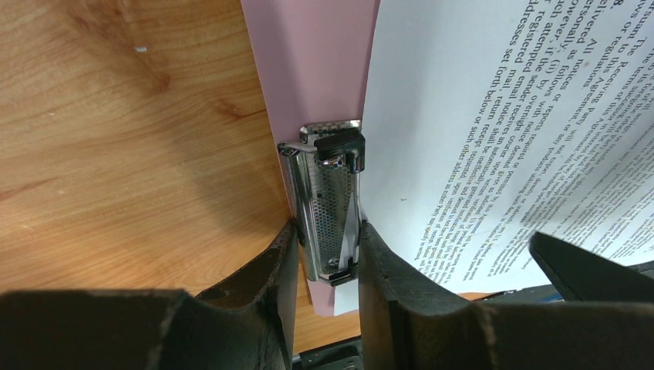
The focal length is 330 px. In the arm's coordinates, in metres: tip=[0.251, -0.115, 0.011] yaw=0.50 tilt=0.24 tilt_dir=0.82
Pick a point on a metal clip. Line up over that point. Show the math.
Metal clip: pixel (327, 200)
Spot straight below the gripper: (329, 227)
Error right in the picture ≈ -0.002 m
Error up in the picture ≈ 0.025 m
Picture right, in the arm's axes = (cos(yaw), sin(yaw)) = (cos(0.50), sin(0.50)) = (0.878, 0.479)
Picture up, in the arm's axes = (-sin(yaw), cos(yaw)) = (-0.479, 0.878)
Move = error right × picture right + error up × picture up = -0.002 × (0.878, 0.479) + 0.025 × (-0.479, 0.878) = (-0.014, 0.021) m
Target = tip + move = (0.251, -0.115) + (-0.014, 0.021) = (0.237, -0.094) m
Distance to move = √((-0.014)² + 0.021²) = 0.025 m
Lined up already (within 0.02 m)? 0.025 ≥ 0.02, so no
